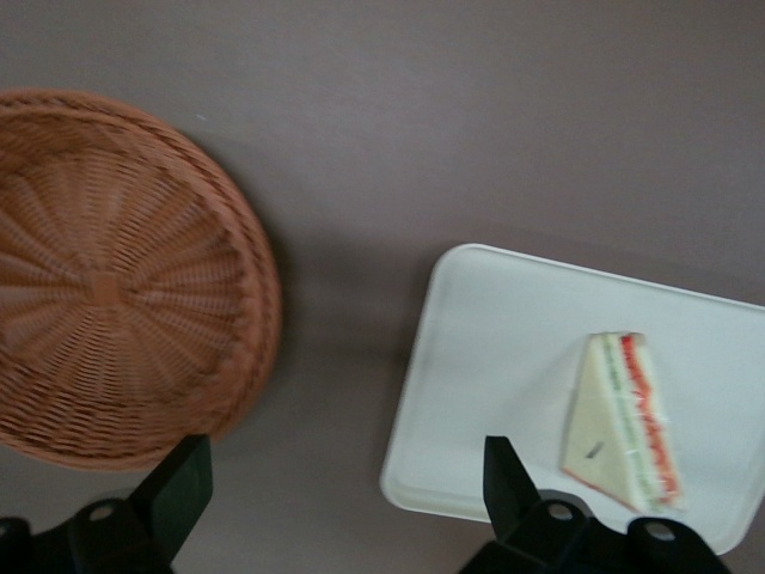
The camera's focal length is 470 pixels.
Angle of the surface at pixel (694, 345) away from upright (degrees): 89 degrees
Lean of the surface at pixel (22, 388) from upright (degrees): 40 degrees
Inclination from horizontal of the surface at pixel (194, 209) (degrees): 7 degrees
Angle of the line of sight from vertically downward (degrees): 14 degrees
